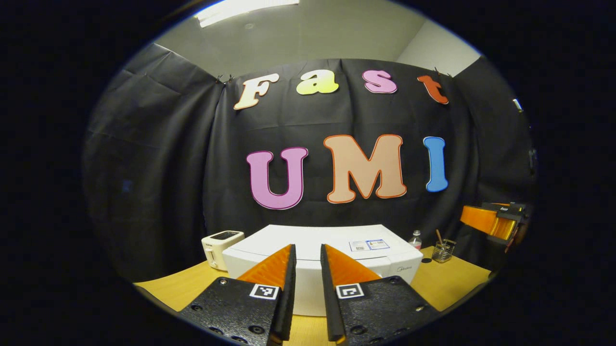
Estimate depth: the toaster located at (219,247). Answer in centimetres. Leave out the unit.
45.2
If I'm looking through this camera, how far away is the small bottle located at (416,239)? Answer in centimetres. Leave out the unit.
43.1
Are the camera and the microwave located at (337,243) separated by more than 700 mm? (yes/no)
no
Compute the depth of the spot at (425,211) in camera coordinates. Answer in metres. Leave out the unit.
0.522
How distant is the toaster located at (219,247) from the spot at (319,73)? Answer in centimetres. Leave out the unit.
108.1
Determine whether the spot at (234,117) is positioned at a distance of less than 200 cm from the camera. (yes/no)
yes
